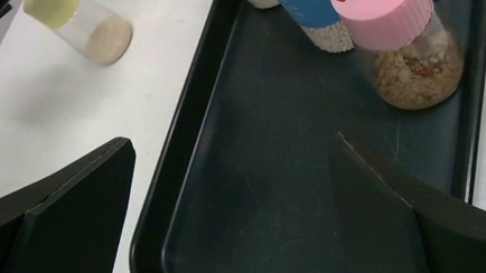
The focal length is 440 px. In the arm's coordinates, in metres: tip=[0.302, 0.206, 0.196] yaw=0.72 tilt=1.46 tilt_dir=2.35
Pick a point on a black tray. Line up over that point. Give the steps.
Black tray: at (236, 251)
Going straight down, the gripper lands at: (387, 246)
Gap right in the image ≈ -0.111 m
Gap up in the image ≈ 0.012 m
Image right, in the arm's axes = (cos(yaw), sin(yaw)) = (cos(0.72), sin(0.72)) = (0.752, 0.659)
Image up, in the arm's axes = (-sin(yaw), cos(yaw)) = (-0.659, 0.752)
Move = gap right · image right + gap up · image up = -0.111 · (0.752, 0.659) + 0.012 · (-0.659, 0.752) = (-0.091, -0.064) m
Goal = tip + move = (0.302, 0.206) + (-0.091, -0.064) = (0.211, 0.142) m
Length of the move = √((-0.091)² + (-0.064)²) = 0.111 m
Lined up already (within 0.02 m)? 0.111 ≥ 0.02, so no
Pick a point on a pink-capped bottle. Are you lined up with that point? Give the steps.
Pink-capped bottle: at (411, 53)
Going straight down, the gripper lands at: (387, 246)
Gap right in the image ≈ 0.052 m
Gap up in the image ≈ 0.086 m
Image right, in the arm's axes = (cos(yaw), sin(yaw)) = (cos(0.72), sin(0.72)) = (0.752, 0.659)
Image up, in the arm's axes = (-sin(yaw), cos(yaw)) = (-0.659, 0.752)
Move = gap right · image right + gap up · image up = 0.052 · (0.752, 0.659) + 0.086 · (-0.659, 0.752) = (-0.018, 0.099) m
Goal = tip + move = (0.302, 0.206) + (-0.018, 0.099) = (0.284, 0.305) m
Length of the move = √((-0.018)² + 0.099²) = 0.101 m
Lined up (within 0.02 m)? 0.101 ≥ 0.02, so no
